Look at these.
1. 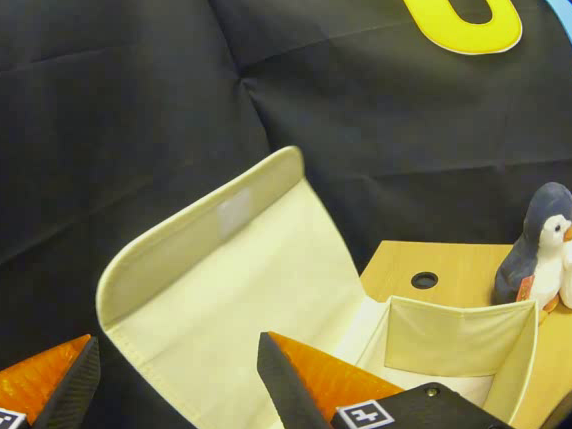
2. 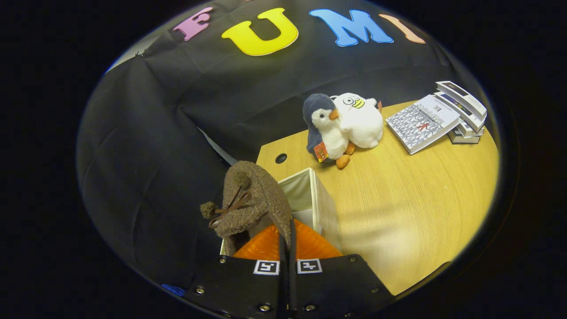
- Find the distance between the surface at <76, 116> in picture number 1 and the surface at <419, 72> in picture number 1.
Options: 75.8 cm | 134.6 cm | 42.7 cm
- 75.8 cm
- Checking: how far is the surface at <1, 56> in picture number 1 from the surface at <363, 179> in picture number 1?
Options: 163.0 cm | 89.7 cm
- 89.7 cm
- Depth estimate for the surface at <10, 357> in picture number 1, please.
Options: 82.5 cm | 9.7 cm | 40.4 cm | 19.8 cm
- 40.4 cm
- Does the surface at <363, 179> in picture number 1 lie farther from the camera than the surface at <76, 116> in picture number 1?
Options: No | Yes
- Yes
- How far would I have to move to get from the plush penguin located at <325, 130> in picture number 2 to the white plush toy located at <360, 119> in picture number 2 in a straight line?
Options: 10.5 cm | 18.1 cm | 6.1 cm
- 10.5 cm
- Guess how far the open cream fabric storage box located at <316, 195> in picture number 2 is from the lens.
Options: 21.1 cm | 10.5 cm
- 21.1 cm
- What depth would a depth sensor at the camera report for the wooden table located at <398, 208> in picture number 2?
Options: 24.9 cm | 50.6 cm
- 24.9 cm
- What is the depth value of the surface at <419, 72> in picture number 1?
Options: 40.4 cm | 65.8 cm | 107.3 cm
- 65.8 cm
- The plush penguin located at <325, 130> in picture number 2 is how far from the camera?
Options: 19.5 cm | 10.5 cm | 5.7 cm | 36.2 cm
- 36.2 cm
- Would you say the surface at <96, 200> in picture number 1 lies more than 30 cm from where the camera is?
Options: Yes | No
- Yes
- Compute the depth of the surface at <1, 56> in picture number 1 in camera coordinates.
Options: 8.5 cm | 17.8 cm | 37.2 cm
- 37.2 cm
